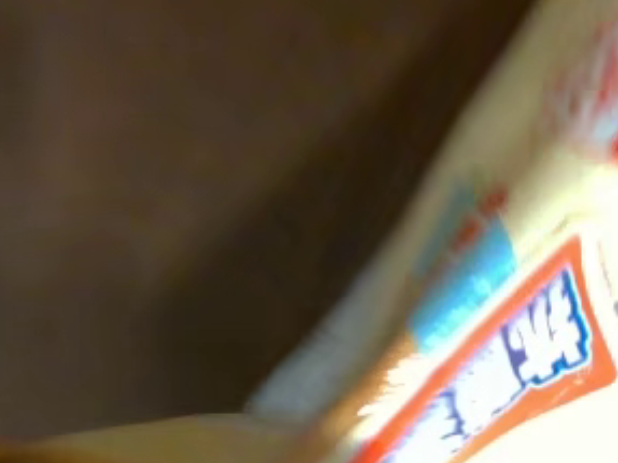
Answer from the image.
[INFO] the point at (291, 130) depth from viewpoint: 19 cm
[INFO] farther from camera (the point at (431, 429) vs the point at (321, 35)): the point at (321, 35)
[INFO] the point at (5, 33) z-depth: 21 cm
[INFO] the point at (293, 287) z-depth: 18 cm
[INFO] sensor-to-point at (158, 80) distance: 20 cm
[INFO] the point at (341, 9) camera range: 18 cm
